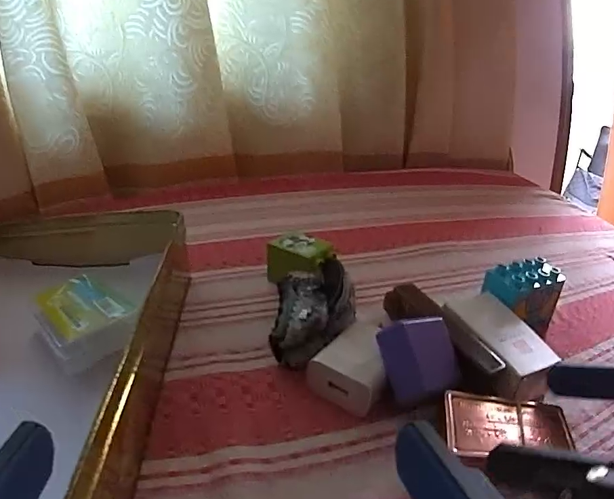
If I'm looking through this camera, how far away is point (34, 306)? Roughly 20.8 centimeters from the viewpoint.
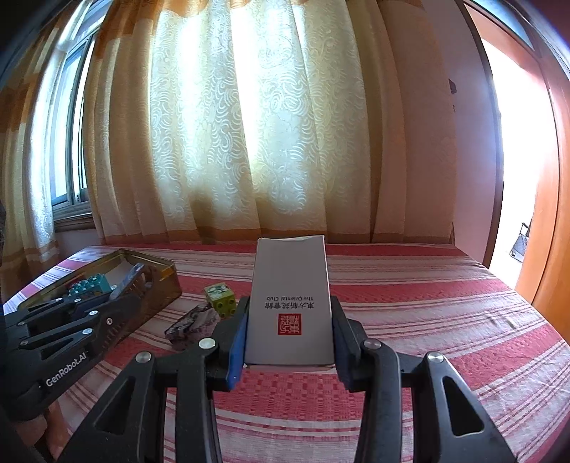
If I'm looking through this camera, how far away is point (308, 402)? Roughly 15.1 centimeters from the viewpoint.
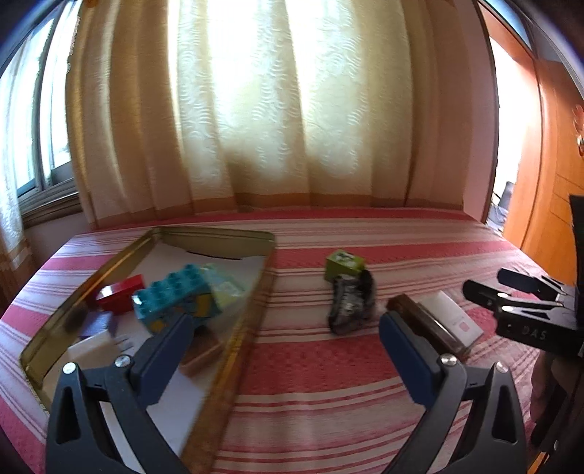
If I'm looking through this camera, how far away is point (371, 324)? Roughly 20.6 centimeters from the viewpoint.
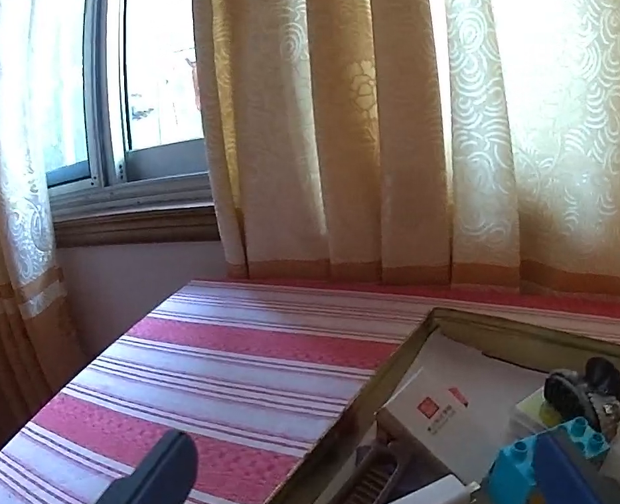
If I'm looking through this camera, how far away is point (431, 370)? Roughly 32.4 centimeters from the viewpoint.
